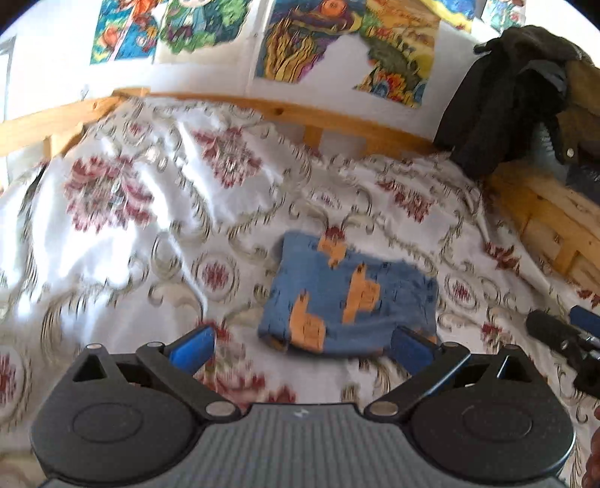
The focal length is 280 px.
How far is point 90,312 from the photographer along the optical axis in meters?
0.216

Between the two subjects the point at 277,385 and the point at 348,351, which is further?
the point at 348,351

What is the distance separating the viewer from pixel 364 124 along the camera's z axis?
73.5cm

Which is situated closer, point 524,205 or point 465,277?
point 465,277

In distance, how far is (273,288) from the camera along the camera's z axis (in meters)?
0.303

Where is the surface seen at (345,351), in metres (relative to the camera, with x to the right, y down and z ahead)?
(0.045, 0.093, 0.276)

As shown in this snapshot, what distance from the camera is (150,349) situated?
8.6 centimetres

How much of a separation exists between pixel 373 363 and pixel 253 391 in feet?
0.426

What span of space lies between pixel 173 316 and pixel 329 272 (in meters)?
0.197

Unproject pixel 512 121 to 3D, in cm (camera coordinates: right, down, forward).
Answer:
(49.4, -32.8, 45.4)

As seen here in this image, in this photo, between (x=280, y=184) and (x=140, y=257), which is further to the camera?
(x=280, y=184)

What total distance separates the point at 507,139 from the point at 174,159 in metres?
0.728

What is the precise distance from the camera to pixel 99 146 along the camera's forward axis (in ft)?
1.106

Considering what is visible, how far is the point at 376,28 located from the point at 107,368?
3.177 ft

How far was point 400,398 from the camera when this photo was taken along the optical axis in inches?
2.50

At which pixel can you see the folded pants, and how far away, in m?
(349, 300), 0.329 m

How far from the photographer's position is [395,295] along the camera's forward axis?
1.105ft

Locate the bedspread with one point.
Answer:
(158, 210)

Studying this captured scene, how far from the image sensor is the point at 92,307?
221mm
